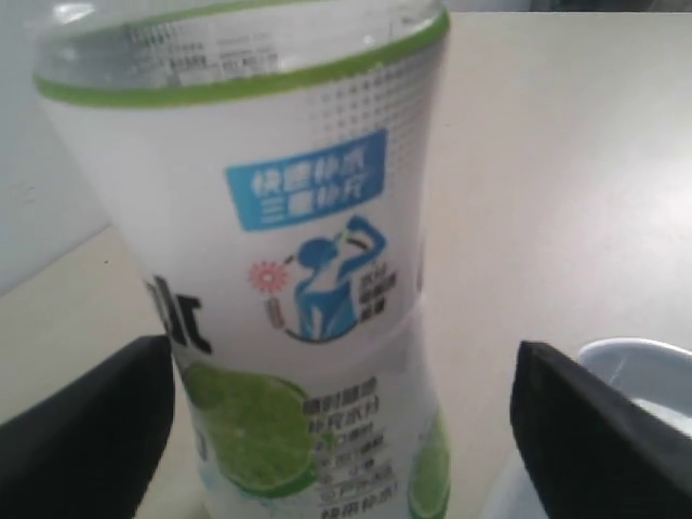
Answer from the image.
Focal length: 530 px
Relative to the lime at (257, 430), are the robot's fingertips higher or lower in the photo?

Higher

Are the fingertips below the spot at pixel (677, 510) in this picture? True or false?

False

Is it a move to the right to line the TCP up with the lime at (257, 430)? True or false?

False

